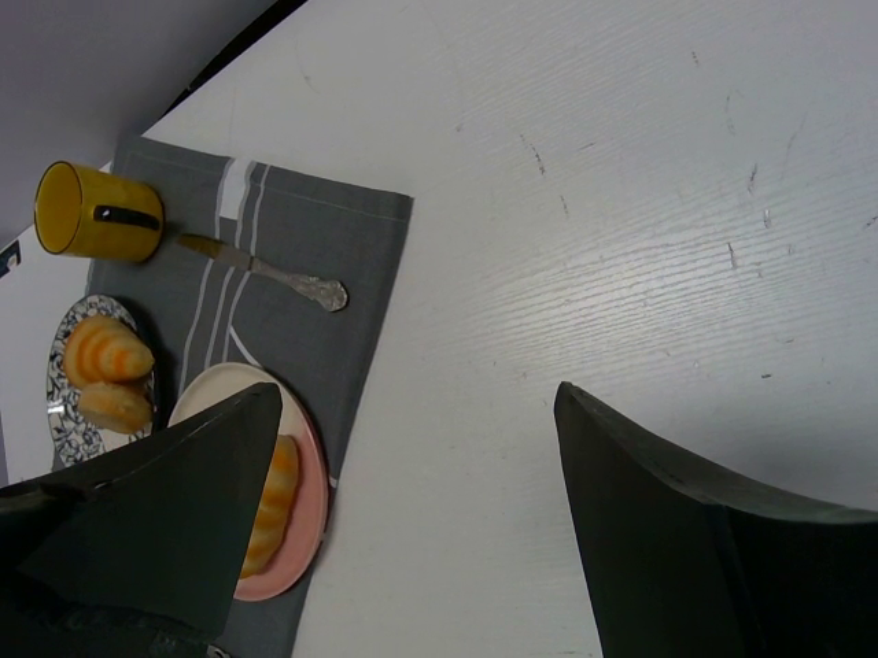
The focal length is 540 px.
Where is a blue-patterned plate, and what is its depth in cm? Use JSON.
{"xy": [77, 439], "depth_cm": 61.1}
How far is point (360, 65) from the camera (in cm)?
43.6
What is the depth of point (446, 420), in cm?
38.8
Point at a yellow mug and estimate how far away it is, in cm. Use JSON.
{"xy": [92, 213], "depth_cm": 49.1}
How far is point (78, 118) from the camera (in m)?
0.57
